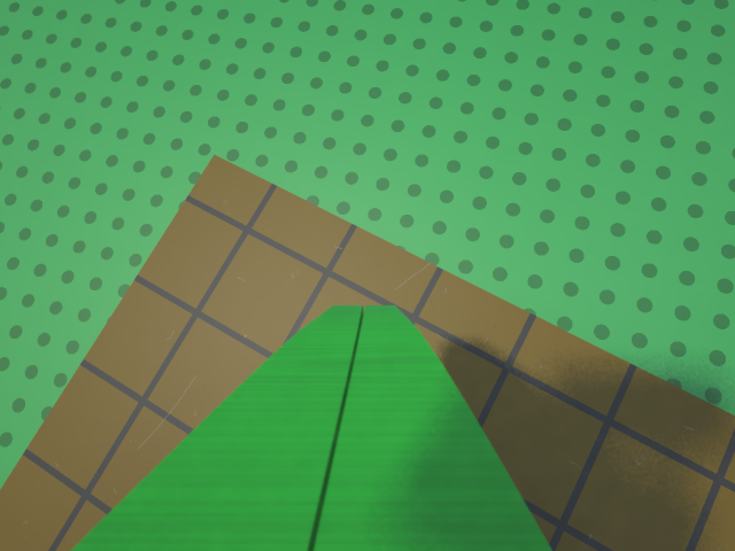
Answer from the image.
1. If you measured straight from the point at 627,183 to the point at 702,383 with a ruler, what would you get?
3.8 in
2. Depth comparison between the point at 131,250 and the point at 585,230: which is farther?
the point at 131,250
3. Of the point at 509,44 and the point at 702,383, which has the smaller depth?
the point at 702,383
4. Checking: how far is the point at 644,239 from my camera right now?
7.8 in
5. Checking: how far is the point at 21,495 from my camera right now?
8.5 in
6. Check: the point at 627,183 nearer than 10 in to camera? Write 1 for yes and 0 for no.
1
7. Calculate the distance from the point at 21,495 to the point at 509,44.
12.7 in
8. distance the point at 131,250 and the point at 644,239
9.9 in
